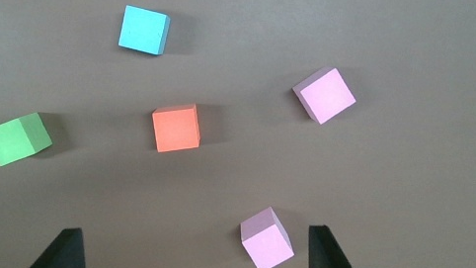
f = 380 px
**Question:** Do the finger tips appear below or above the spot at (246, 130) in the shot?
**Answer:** below

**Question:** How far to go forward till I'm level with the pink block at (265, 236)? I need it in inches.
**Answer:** 15.4 in

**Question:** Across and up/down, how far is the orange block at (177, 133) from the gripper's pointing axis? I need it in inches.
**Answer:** 2.0 in left and 1.8 in down

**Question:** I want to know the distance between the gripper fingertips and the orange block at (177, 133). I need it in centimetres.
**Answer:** 40.5 cm

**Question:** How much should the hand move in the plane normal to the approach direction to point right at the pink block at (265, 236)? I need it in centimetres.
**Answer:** 7.9 cm right and 20.5 cm down

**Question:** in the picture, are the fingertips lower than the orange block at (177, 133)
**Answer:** yes

